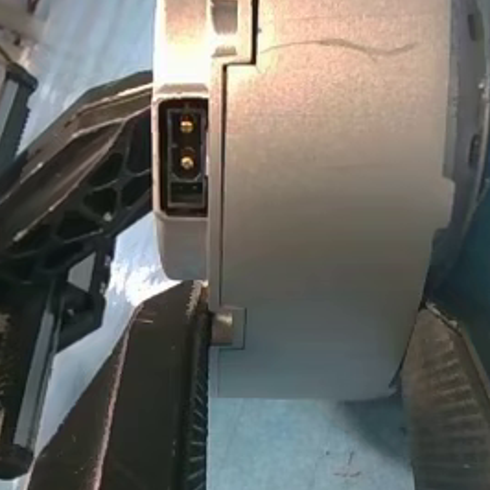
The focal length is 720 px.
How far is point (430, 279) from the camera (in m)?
0.091
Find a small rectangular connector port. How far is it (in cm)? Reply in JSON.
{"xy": [183, 115], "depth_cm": 8.4}
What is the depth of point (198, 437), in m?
0.072
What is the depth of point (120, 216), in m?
0.142
